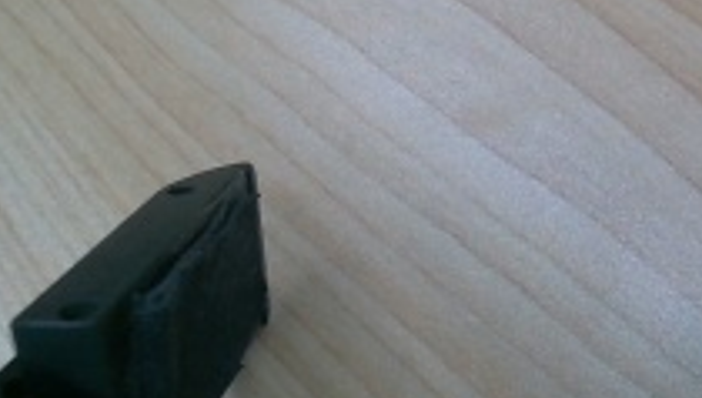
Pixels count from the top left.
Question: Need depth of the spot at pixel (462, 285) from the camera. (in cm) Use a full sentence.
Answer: The camera sees the spot at pixel (462, 285) at a depth of 10.3 cm.

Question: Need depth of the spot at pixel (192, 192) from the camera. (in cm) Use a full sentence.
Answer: The camera sees the spot at pixel (192, 192) at a depth of 8.1 cm.

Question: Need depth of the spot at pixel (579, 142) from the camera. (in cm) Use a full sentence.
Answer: The camera sees the spot at pixel (579, 142) at a depth of 10.9 cm.

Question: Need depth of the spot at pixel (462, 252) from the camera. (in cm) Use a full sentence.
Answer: The camera sees the spot at pixel (462, 252) at a depth of 10.5 cm.

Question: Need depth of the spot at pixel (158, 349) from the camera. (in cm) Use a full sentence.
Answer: The camera sees the spot at pixel (158, 349) at a depth of 6.4 cm.

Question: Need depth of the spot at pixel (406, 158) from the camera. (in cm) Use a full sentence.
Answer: The camera sees the spot at pixel (406, 158) at a depth of 11.3 cm.

